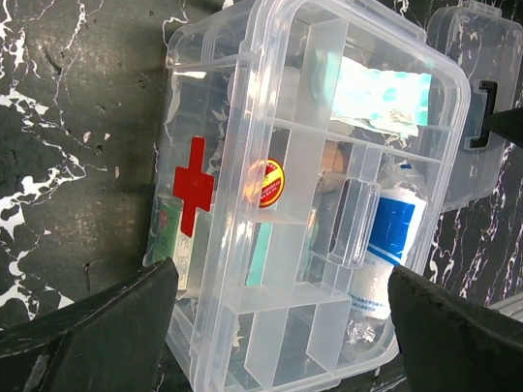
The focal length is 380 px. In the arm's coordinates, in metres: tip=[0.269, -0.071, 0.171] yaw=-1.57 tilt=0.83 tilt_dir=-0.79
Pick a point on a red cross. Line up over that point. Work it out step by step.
Red cross: pixel (193, 185)
Going straight down, the gripper lands at: (236, 244)
Gap right in the image ≈ 0.006 m (measured parallel to the ground, though from here the point appears left of the landing spot)
Gap up in the image ≈ 0.016 m
Image right, in the arm's axes = (cos(yaw), sin(yaw)) = (cos(-1.57), sin(-1.57)) = (0.001, -1.000)
Image up, in the arm's axes = (-sin(yaw), cos(yaw)) = (1.000, 0.001)
Move = gap right × image right + gap up × image up = 0.006 × (0.001, -1.000) + 0.016 × (1.000, 0.001) = (0.016, -0.006) m
New position = tip + move = (0.269, -0.071) + (0.016, -0.006) = (0.285, -0.077) m
Distance to move = √(0.016² + (-0.006)²) = 0.017 m
Lined up to begin with (within 0.02 m)? 0.017 < 0.02, so yes
